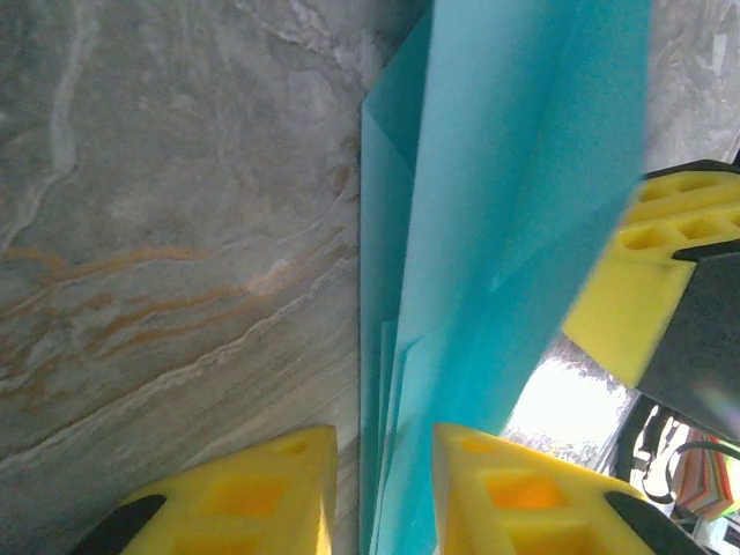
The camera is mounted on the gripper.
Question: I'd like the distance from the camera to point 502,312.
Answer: Approximately 11.9 centimeters.

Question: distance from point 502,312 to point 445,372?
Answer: It's about 2.2 centimeters.

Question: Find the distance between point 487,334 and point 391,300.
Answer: About 3.7 centimeters, straight-line.

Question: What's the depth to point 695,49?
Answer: Its depth is about 20.8 centimeters.

